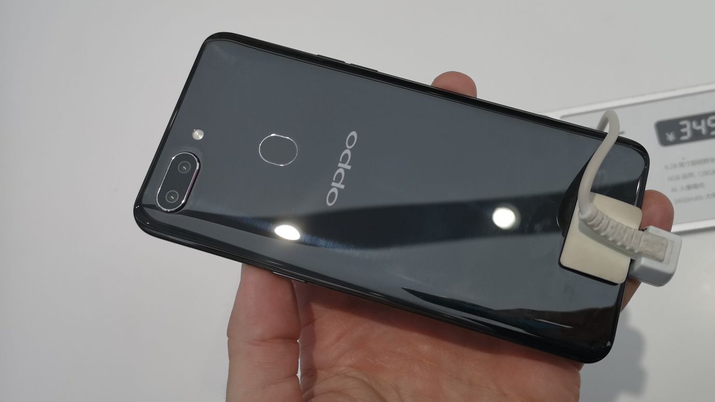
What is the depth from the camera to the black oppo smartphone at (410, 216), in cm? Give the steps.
Opposite edges: (162, 134), (627, 272)
Real span parallel to the image plane ~ 15.8 cm
Span in the image = sqrt((627 - 162)**2 + (272 - 134)**2) = 485 px
Focal length ~ 650 px
Distance from the camera = focal length * real span / span in the image = 650 * 15.8 / 485 = 21.2 cm
